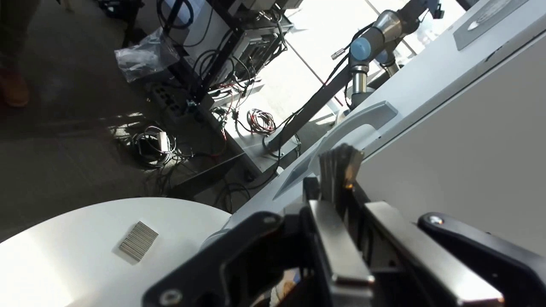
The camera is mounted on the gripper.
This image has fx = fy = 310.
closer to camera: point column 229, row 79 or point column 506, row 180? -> point column 506, row 180
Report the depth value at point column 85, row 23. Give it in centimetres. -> approx. 202 cm
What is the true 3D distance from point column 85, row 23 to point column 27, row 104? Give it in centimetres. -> approx. 78 cm
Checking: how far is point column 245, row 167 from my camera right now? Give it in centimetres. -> approx. 216 cm
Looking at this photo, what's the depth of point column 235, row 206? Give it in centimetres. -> approx. 201 cm
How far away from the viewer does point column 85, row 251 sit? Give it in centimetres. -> approx. 68 cm
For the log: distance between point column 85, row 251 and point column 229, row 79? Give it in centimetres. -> approx. 164 cm
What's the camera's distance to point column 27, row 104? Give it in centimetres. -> approx. 152 cm
